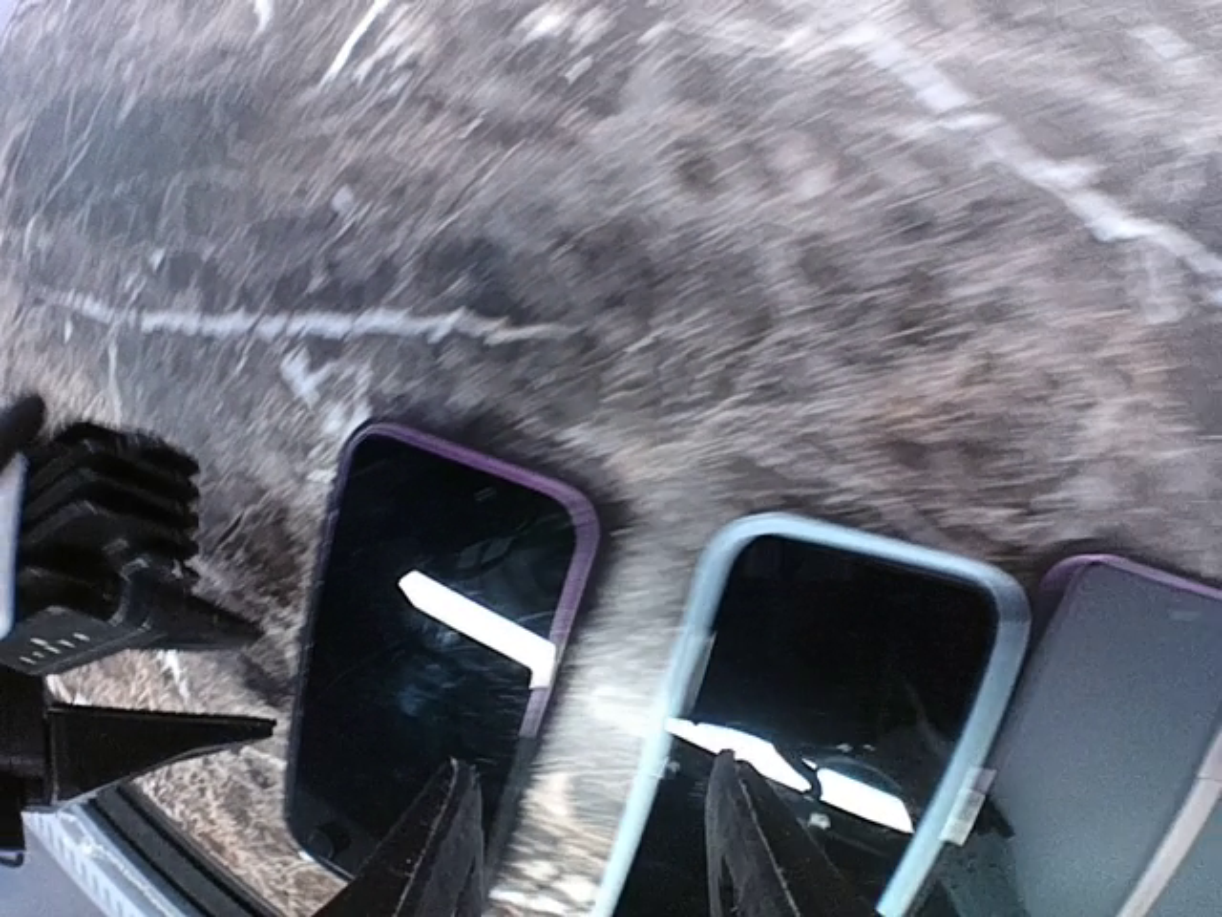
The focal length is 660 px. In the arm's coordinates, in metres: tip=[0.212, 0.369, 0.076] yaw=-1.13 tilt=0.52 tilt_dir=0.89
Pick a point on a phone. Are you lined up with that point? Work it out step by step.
Phone: pixel (455, 562)
Going straight down, the gripper lands at: (654, 683)
Offset right in the image ≈ -0.052 m
Offset up in the image ≈ 0.027 m
Image right, in the arm's axes = (cos(yaw), sin(yaw)) = (cos(-1.13), sin(-1.13)) = (0.427, -0.904)
Image up, in the arm's axes = (-sin(yaw), cos(yaw)) = (0.904, 0.427)
Move = offset right * image right + offset up * image up = -0.052 * (0.427, -0.904) + 0.027 * (0.904, 0.427) = (0.002, 0.059) m
Goal = tip + move = (0.212, 0.369) + (0.002, 0.059) = (0.214, 0.428) m
Distance to move = sqrt(0.002^2 + 0.059^2) = 0.059 m
Lined up (within 0.02 m)? 0.059 >= 0.02, so no
